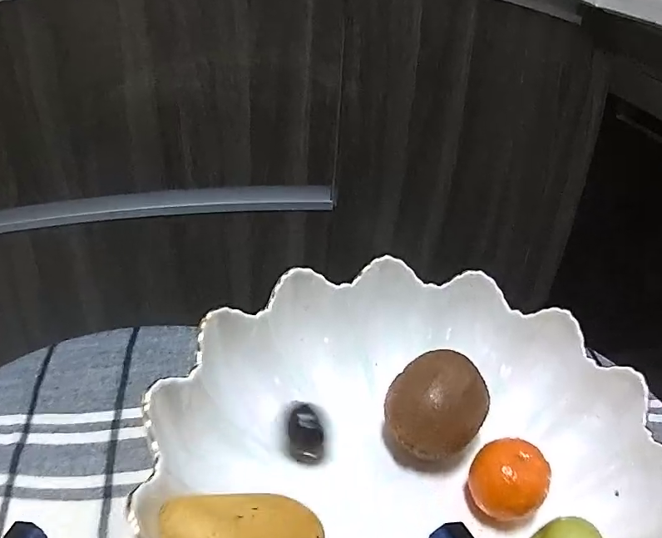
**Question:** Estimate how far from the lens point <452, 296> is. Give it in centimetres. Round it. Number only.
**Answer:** 33

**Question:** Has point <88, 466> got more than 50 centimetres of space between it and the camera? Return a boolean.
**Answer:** false

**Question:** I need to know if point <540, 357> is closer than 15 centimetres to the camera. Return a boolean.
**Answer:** false

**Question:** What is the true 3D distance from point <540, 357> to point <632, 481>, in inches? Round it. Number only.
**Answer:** 4

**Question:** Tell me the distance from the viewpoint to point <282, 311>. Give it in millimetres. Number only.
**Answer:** 303

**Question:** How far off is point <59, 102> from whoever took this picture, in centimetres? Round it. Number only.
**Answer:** 59

